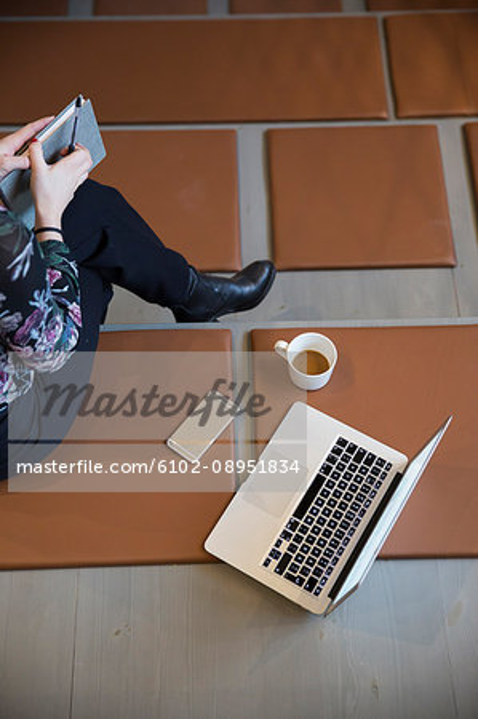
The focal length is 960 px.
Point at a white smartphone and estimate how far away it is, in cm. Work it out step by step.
Location: (202, 427)
Edge pixels: (178, 452), (227, 398)
Apparent size = √((227 − 178)² + (452 − 398)²) = 73 px
Real size ≈ 11.6 cm
Distance = focal length × real size ÷ apparent size = 960 × 11.6 ÷ 73 = 152.5 cm
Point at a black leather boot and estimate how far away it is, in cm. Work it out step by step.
Location: (224, 293)
Edge pixels: (173, 312), (274, 274)
Apparent size = √((274 − 173)² + (312 − 274)²) = 108 px
Real size ≈ 19.7 cm
Distance = focal length × real size ÷ apparent size = 960 × 19.7 ÷ 108 = 175.1 cm
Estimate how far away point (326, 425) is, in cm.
150.5
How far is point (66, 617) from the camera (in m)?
1.46
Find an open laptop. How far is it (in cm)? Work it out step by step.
Location: (317, 508)
Edge pixels: (246, 572), (448, 419)
Apparent size = √((448 − 246)² + (572 − 419)²) = 253 px
Real size ≈ 38.2 cm
Distance = focal length × real size ÷ apparent size = 960 × 38.2 ÷ 253 = 144.9 cm
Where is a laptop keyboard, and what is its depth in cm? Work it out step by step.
Location: (328, 516)
Edge pixels: (288, 580), (366, 451)
Apparent size = √((366 − 288)² + (580 − 451)²) = 151 px
Real size ≈ 22.7 cm
Distance = focal length × real size ÷ apparent size = 960 × 22.7 ÷ 151 = 144.3 cm
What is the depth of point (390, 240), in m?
1.94
